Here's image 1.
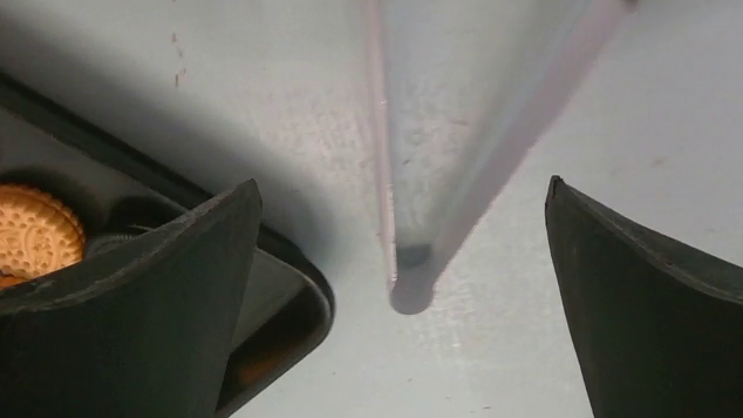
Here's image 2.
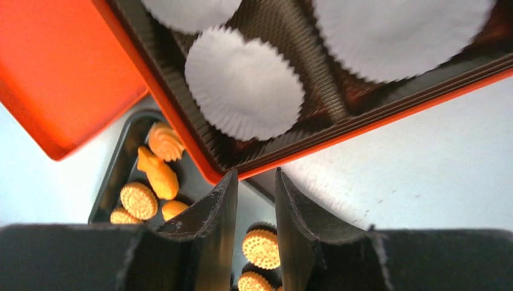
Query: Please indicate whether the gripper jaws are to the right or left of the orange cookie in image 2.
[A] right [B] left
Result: A
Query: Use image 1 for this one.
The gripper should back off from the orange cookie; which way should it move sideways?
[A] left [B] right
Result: B
